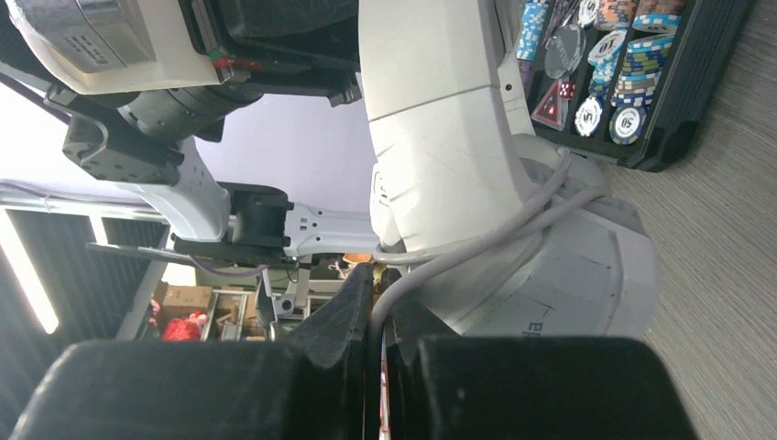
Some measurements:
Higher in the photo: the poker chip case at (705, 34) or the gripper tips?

The poker chip case at (705, 34)

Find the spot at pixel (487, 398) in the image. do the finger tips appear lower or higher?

Higher

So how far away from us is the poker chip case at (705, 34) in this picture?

0.308 meters

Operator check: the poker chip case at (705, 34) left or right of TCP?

Right

